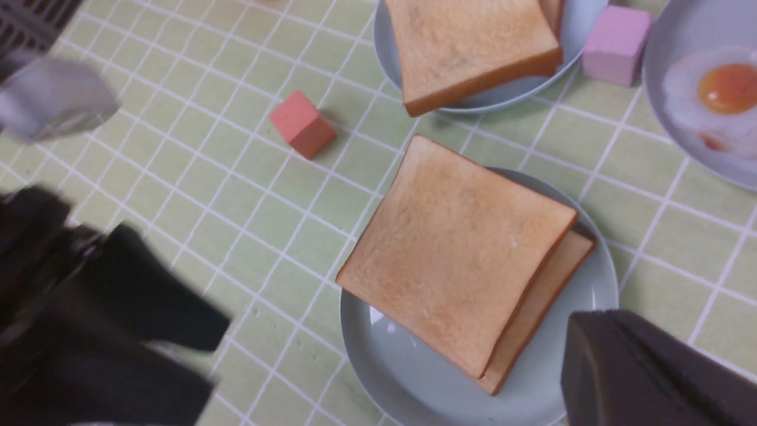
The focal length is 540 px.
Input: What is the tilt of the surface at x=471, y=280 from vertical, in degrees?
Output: 83 deg
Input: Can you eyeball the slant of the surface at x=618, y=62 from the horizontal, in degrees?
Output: 84 deg
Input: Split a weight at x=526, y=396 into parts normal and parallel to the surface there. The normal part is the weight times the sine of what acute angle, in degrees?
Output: 85 deg
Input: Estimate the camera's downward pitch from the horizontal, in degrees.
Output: 60 deg
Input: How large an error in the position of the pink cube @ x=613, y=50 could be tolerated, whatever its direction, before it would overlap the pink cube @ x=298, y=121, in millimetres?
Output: 199 millimeters
